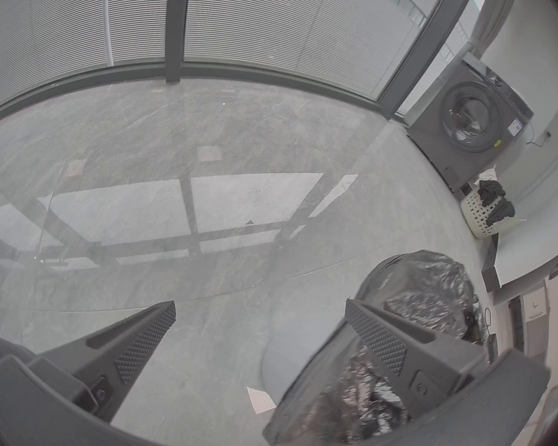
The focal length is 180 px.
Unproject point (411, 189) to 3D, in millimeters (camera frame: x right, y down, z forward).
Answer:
(619, -147, 741)

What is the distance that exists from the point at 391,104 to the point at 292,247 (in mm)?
1465

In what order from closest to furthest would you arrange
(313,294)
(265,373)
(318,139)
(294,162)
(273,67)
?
1. (265,373)
2. (313,294)
3. (294,162)
4. (318,139)
5. (273,67)

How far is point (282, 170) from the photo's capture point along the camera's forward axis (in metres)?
0.491

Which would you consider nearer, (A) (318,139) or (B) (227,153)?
(B) (227,153)

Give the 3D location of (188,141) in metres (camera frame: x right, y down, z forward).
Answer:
(-0.245, -0.225, 0.430)

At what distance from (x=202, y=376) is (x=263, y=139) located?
59.8cm

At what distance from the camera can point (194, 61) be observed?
61.3 centimetres

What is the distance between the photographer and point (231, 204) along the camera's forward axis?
0.384m

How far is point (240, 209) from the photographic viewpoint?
0.387m

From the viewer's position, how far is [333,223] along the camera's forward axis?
0.461m

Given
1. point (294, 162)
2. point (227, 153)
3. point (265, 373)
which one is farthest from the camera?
point (294, 162)

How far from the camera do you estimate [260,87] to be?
29.21 inches

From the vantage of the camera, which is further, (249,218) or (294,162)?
(294,162)

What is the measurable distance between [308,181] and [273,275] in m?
0.285

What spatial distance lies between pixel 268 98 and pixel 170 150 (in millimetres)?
534

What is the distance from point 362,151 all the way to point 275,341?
775mm

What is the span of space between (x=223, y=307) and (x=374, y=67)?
1.550 meters

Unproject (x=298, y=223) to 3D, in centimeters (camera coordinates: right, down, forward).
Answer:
(4.6, 0.1, 42.3)

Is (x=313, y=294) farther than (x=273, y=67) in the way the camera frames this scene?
No

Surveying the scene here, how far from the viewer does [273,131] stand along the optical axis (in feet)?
1.879

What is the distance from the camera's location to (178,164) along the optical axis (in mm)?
384

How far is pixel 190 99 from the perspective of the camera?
52.9cm
